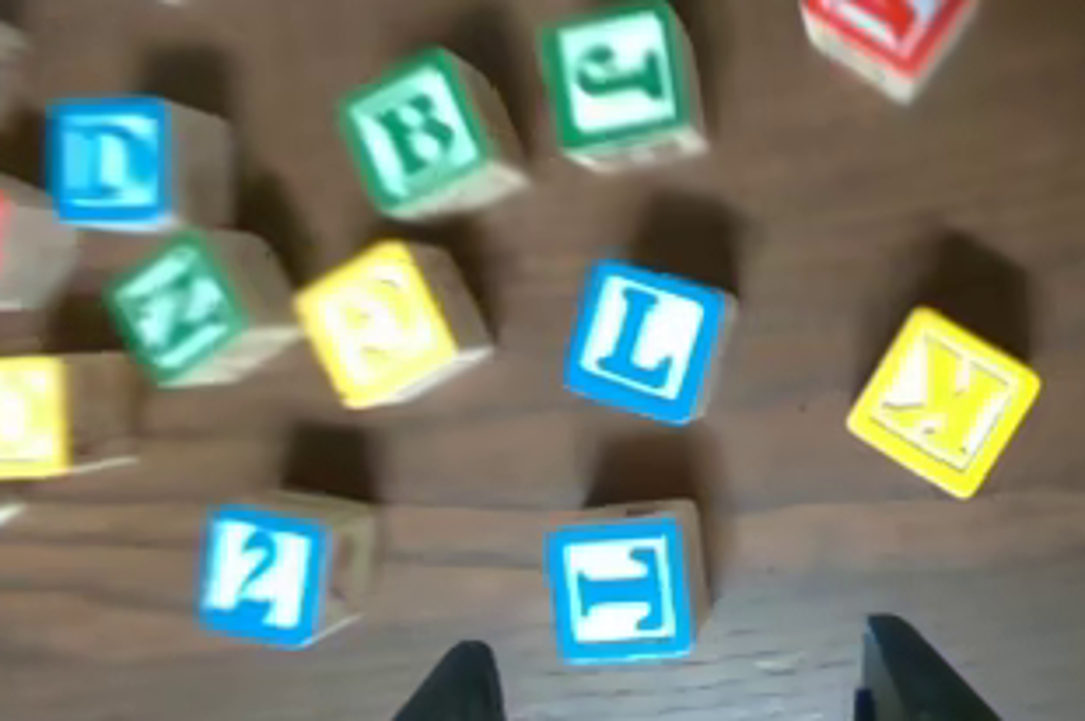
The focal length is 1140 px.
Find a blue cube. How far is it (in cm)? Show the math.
Location: (624, 582)
Endpoints: (611, 522), (626, 661)
Apparent size = sqrt((626 - 611)^2 + (661 - 522)^2) = 140 px
True size: about 3.1 cm
Depth = focal length * true size / apparent size = 1140 * 3.1 / 140 = 25.2 cm
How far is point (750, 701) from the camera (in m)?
0.28
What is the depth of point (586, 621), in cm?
25.2
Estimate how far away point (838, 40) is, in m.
0.25
